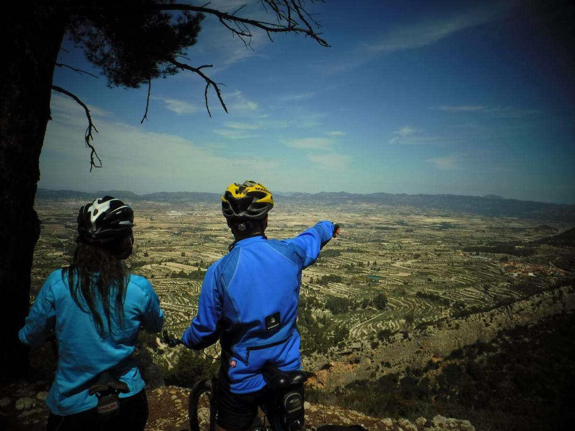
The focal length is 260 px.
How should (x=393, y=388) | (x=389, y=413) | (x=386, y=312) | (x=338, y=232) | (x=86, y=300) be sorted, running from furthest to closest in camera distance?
1. (x=386, y=312)
2. (x=393, y=388)
3. (x=389, y=413)
4. (x=338, y=232)
5. (x=86, y=300)

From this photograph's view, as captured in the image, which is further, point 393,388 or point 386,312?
point 386,312

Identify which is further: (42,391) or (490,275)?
(490,275)

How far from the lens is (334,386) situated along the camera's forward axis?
12.8 m

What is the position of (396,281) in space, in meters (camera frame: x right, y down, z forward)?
(20.14, 12.26, 48.44)

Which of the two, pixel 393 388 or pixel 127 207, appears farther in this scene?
pixel 393 388

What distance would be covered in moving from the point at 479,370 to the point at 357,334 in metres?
14.5

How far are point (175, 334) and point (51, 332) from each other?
22183 mm

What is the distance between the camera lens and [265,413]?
6.36ft

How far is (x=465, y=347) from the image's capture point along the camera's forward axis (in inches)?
626

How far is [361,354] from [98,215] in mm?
17342

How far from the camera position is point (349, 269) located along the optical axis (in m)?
58.3

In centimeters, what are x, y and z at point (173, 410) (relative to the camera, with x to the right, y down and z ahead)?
(-165, 281, 378)

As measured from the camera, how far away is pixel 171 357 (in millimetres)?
16422

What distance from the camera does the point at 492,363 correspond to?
40.7 feet

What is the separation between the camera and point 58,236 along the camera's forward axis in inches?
1764

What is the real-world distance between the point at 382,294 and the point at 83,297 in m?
42.2

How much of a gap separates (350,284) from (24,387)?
47098 mm

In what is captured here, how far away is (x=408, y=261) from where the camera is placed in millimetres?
65438

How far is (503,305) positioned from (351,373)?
15.9m

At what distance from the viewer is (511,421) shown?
6551 mm

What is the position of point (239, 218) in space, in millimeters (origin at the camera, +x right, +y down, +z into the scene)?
(-347, 23, 1910)

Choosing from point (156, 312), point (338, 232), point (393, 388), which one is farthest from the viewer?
point (393, 388)
